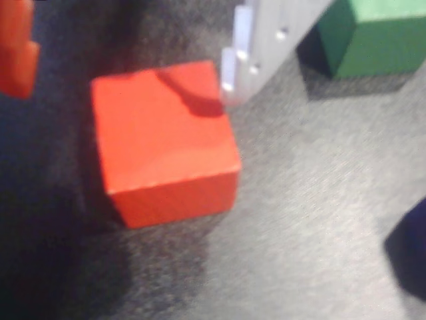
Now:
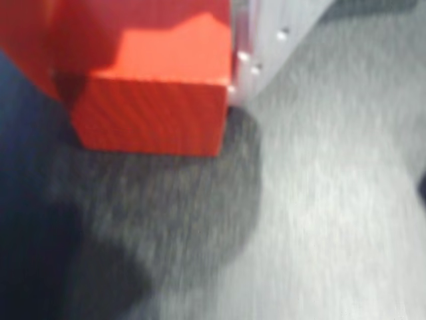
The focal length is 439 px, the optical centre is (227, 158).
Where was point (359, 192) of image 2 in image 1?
[333, 246]
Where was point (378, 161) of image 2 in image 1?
[352, 222]
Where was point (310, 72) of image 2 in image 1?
[306, 141]
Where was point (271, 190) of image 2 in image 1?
[264, 240]
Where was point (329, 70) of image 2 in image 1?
[322, 140]
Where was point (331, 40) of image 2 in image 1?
[327, 113]
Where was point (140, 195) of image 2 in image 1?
[163, 237]
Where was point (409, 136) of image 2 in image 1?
[380, 202]
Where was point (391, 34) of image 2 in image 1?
[378, 109]
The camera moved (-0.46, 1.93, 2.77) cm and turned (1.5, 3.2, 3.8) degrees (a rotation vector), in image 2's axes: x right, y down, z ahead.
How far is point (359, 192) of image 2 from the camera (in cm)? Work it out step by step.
Match in image 1: (333, 246)
Lens distortion: small
Corrected for the turn = (333, 246) rotated by (-1.5, -3.2, -3.8) degrees = (314, 250)
Disparity in y = 250 - 192 = 58 px
Pixels from centre = 250 - 158 = 92 px
Depth = (focal length × move down - pixels from centre × move ahead) / disparity = (439 × 1.93 - 92 × 2.77) / 58 = (847.27 - 254.84) / 58 = 592.43 / 58 = 10.2 cm
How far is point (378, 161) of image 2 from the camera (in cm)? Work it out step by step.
Match in image 1: (352, 222)
Lens distortion: small
Corrected for the turn = (352, 222) rotated by (-1.5, -3.2, -3.8) degrees = (331, 225)
Disparity in y = 225 - 161 = 64 px
Pixels from centre = 225 - 158 = 67 px
Depth = (focal length × move down - pixels from centre × move ahead) / disparity = (439 × 1.93 - 67 × 2.77) / 64 = (847.27 - 185.59) / 64 = 661.68 / 64 = 10.3 cm
